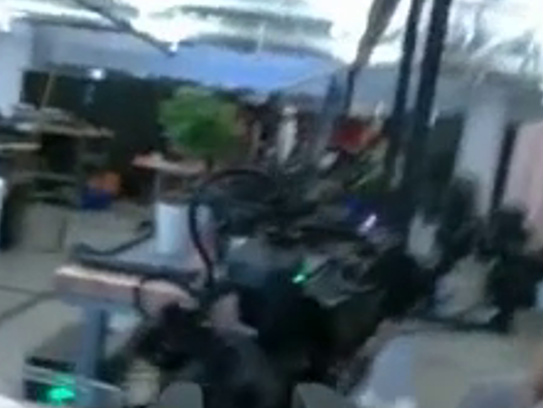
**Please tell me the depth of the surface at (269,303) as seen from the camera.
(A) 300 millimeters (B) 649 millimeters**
B

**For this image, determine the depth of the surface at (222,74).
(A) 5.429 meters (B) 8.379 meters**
A

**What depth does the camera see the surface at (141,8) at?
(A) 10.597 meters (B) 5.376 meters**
B

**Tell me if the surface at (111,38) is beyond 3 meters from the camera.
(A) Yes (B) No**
A

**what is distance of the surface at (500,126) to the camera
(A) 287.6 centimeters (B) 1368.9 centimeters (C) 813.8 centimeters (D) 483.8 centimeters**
D

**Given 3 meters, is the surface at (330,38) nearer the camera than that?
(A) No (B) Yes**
A

